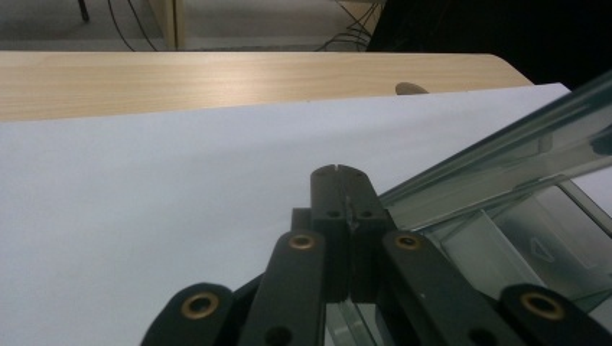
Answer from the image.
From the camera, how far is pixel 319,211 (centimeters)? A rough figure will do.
about 8 cm
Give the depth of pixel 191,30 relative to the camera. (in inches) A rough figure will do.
about 57 in
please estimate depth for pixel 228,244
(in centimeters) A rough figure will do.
about 17 cm
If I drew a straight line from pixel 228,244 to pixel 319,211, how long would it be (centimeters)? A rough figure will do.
about 10 cm
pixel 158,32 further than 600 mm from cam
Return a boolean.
true
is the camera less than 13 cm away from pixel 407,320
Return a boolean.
true
